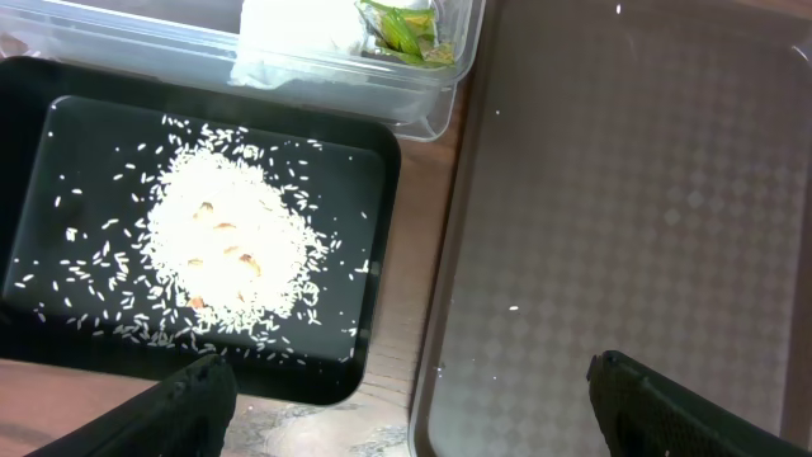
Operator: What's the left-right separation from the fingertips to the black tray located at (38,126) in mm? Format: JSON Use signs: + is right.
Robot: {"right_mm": -269}
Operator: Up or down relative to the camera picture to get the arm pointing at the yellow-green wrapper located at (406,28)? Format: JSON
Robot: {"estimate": "up"}
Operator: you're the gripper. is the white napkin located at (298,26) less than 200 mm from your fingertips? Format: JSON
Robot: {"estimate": false}
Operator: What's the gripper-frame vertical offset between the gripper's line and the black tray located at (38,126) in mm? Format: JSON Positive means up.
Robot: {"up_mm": 9}
